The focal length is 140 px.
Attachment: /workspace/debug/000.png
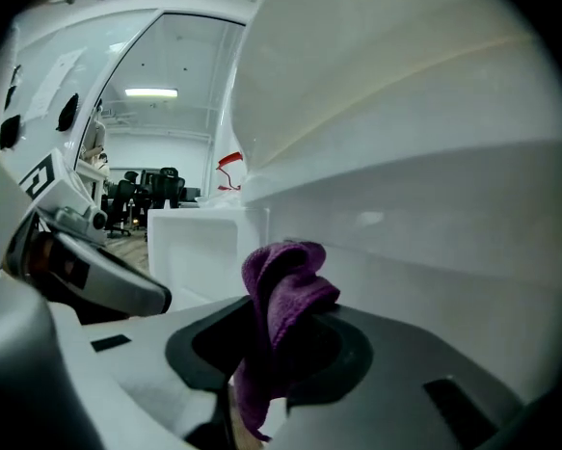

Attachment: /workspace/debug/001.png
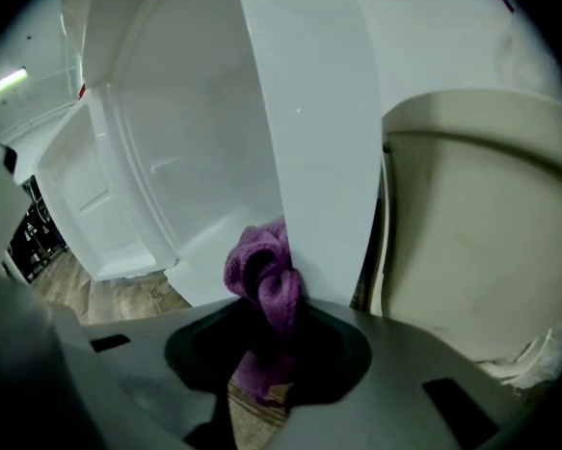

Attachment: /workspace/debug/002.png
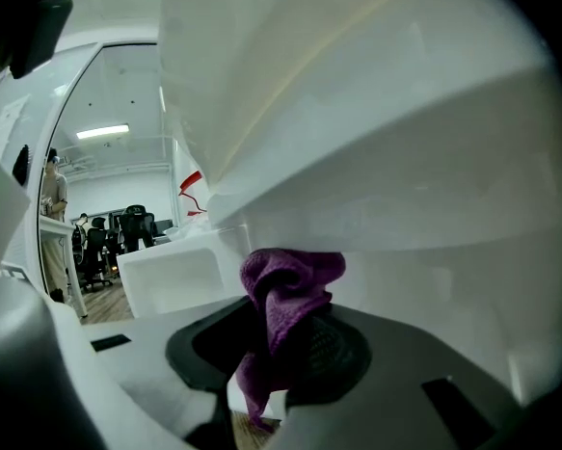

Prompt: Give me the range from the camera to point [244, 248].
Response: 13.0 cm.

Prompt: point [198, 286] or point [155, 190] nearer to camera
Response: Should be point [198, 286].

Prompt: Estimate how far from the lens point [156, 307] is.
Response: The camera is 20.7 cm from point [156, 307].

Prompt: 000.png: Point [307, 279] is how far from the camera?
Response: Estimated at 8.4 cm.

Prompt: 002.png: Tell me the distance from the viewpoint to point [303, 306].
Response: Maybe 7.0 cm.

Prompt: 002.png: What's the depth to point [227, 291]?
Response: Estimated at 13.7 cm.

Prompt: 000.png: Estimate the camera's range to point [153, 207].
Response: Approximately 173.7 cm.

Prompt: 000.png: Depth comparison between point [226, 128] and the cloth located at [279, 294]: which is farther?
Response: My answer is point [226, 128].

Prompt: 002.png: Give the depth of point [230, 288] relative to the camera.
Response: Close to 13.6 cm.

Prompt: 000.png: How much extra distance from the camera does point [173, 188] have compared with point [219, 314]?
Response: Looks like 177.6 cm.

